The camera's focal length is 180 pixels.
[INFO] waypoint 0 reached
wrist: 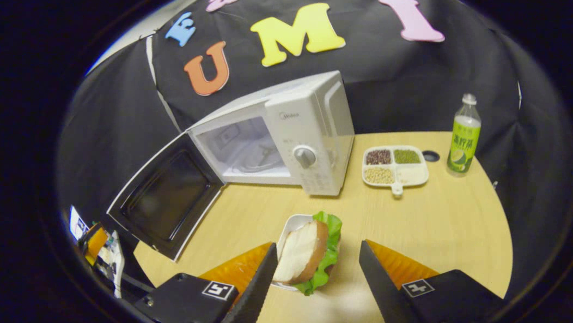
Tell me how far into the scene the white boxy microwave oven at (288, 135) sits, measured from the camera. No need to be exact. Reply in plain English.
The depth is 0.29 m.
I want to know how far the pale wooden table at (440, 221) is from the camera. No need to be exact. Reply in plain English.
I'd estimate 0.21 m.
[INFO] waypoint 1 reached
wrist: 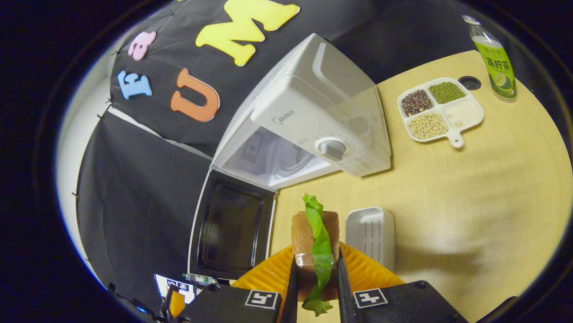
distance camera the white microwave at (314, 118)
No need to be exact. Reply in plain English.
Roughly 0.20 m from the viewpoint.
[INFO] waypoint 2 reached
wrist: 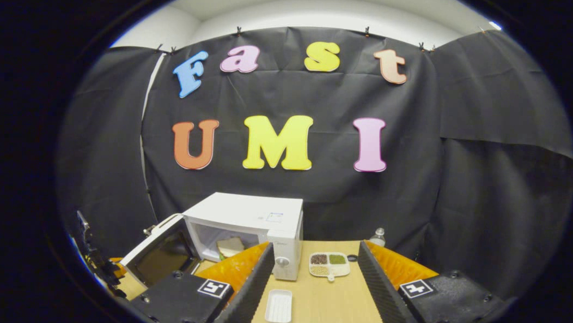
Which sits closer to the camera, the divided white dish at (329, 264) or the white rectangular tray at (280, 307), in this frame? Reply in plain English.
The white rectangular tray.
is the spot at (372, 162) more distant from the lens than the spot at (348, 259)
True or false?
True.
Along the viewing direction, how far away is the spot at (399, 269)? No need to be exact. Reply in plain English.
The depth is 0.07 m.
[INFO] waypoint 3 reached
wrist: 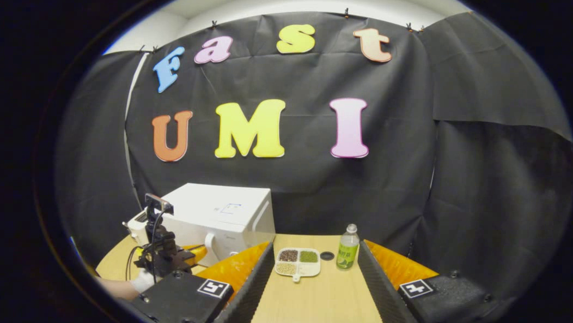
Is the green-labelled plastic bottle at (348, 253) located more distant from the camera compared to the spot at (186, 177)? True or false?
False.
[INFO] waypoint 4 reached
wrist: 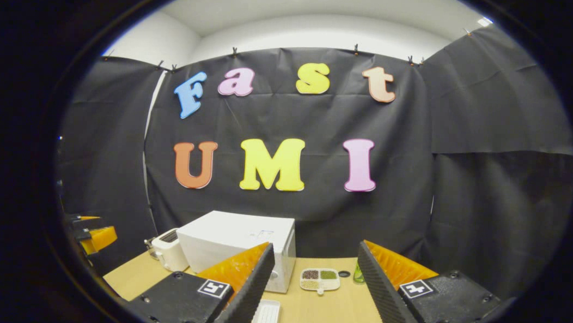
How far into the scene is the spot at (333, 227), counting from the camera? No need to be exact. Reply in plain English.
Roughly 0.85 m.
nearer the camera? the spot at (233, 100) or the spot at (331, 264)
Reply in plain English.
That would be the spot at (331, 264).
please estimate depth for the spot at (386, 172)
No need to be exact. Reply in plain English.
0.81 m.
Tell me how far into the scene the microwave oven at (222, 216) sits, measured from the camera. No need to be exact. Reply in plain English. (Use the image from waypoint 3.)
Close to 0.46 m.
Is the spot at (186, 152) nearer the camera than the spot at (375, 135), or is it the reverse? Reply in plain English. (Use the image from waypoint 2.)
Looks like the spot at (375, 135).
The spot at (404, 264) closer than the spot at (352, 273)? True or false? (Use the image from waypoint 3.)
True.
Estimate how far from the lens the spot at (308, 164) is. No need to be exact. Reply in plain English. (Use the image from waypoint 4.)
Roughly 0.91 m.
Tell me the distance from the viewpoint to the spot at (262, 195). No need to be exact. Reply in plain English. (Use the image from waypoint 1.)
Estimated at 0.52 m.
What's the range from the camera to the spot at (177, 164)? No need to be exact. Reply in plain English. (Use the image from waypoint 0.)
The camera is 0.42 m from the spot at (177, 164).
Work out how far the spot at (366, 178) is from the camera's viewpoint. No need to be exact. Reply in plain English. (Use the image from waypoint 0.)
Roughly 0.37 m.
